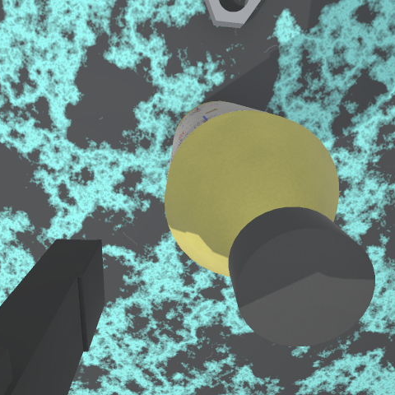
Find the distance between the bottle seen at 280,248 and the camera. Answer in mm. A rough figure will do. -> 70 millimeters
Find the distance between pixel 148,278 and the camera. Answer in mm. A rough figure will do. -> 293 millimeters
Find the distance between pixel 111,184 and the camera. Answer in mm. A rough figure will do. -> 264 millimeters
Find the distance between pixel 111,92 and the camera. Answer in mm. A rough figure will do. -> 243 millimeters
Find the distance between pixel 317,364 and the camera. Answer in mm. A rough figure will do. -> 331 millimeters
